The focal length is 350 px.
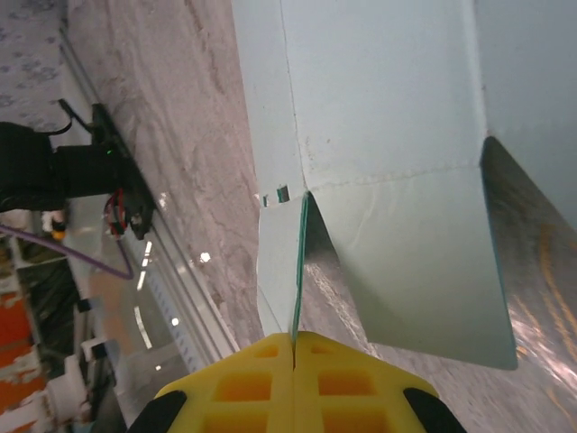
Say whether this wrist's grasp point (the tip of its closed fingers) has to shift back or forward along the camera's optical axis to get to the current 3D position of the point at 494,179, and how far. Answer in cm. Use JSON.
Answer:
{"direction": "forward", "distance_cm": 3.7}

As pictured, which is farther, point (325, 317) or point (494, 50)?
point (325, 317)

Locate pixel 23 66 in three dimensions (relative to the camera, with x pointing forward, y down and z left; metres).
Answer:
(0.574, -0.248, 0.438)

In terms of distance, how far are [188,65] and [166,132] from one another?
0.08m

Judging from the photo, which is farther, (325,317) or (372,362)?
(325,317)

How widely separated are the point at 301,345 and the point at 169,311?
37.1 cm

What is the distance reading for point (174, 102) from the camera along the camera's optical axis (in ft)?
1.02

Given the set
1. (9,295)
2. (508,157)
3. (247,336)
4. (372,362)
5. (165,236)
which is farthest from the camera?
(9,295)

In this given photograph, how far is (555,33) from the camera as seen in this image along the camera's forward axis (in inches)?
4.09

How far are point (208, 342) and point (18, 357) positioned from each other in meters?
2.93

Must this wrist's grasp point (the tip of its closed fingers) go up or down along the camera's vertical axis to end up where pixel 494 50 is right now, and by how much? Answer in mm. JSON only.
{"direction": "up", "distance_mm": 86}

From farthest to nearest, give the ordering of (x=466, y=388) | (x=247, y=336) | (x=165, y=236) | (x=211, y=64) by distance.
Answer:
(x=165, y=236)
(x=247, y=336)
(x=211, y=64)
(x=466, y=388)

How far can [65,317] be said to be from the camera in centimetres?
292.3

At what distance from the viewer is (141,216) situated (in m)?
0.41

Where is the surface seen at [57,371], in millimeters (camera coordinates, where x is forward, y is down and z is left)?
(2495, 1105, 1665)

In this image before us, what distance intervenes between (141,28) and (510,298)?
0.37 m

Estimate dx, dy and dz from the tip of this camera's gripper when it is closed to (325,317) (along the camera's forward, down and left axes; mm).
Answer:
(119, 26, -21)

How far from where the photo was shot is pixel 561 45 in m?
0.10

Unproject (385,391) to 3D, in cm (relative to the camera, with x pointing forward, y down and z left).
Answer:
(6.2, 3.1, -1.7)

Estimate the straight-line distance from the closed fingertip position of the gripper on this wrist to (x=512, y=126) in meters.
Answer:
0.10

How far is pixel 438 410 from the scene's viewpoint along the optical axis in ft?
0.18

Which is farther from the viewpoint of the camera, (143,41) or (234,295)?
(143,41)

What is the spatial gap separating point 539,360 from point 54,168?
442 mm

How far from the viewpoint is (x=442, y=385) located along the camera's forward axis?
161mm

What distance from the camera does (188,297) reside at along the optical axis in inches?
14.27

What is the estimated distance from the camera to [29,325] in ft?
8.91

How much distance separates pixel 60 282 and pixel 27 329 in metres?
0.48
